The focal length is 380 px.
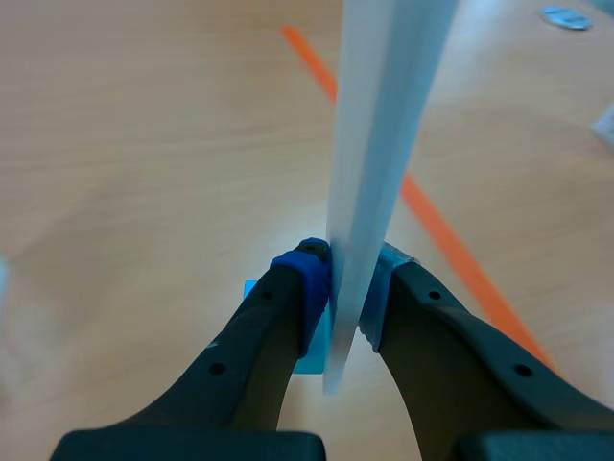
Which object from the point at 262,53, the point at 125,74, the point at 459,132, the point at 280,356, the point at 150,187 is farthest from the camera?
the point at 262,53

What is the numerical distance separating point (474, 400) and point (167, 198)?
225 mm

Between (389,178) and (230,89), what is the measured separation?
30.3 centimetres

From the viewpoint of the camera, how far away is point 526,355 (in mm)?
71

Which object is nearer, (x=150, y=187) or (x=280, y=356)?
(x=280, y=356)

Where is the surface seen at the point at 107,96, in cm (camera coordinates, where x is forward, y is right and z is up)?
(30.2, -16.4, 11.5)

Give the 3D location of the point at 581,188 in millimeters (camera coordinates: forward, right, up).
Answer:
(329, 239, 44)

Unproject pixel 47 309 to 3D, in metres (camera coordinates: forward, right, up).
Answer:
(0.193, -0.136, -0.037)

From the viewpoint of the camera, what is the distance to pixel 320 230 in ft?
0.83

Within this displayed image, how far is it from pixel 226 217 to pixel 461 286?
15.9 centimetres

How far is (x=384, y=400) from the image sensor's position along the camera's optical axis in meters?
0.19

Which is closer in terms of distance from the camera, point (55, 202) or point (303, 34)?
point (55, 202)

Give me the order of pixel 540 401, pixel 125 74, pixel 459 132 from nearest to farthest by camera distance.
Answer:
pixel 540 401 < pixel 125 74 < pixel 459 132

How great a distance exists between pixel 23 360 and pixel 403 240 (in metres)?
0.22

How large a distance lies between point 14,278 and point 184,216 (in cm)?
9.5

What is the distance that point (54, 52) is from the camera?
32.7 centimetres

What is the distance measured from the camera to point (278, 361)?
89 mm

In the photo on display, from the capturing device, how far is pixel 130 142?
275 millimetres

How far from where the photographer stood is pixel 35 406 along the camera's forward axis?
167 millimetres

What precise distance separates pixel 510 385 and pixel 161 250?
20.4cm

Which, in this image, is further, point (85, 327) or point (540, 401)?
point (85, 327)

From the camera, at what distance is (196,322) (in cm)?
20.2

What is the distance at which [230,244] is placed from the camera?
0.772ft
